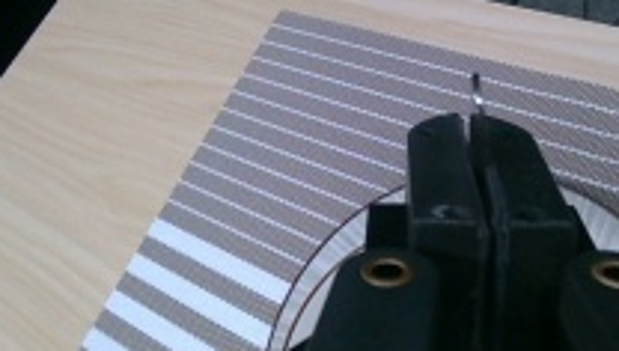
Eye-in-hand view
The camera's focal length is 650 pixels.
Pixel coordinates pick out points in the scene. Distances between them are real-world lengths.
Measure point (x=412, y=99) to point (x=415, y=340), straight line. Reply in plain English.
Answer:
It comes to 29.9 cm.
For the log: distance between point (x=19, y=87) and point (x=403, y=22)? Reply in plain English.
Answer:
approx 30.2 cm
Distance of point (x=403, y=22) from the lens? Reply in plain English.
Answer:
37.5 cm from the camera.
